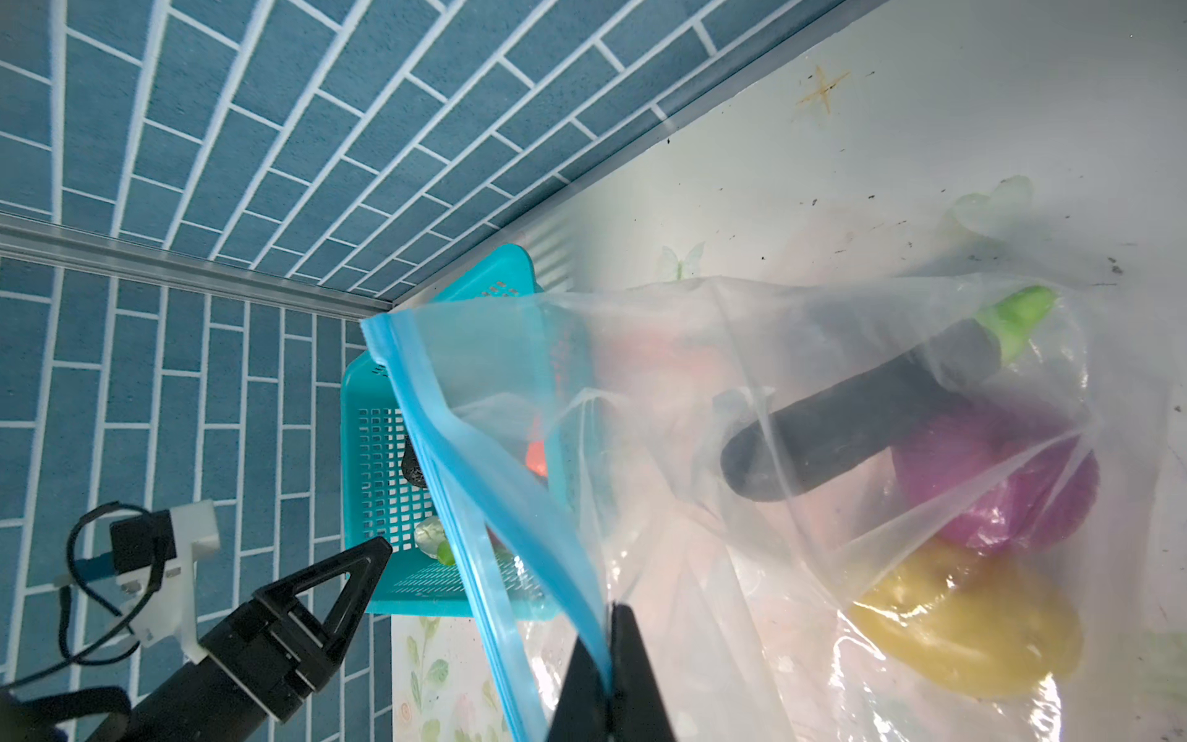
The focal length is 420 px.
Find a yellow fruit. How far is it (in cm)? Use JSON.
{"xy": [966, 614], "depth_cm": 20.9}
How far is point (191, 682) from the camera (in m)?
0.220
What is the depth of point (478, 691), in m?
0.483
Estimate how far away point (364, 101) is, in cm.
34.6
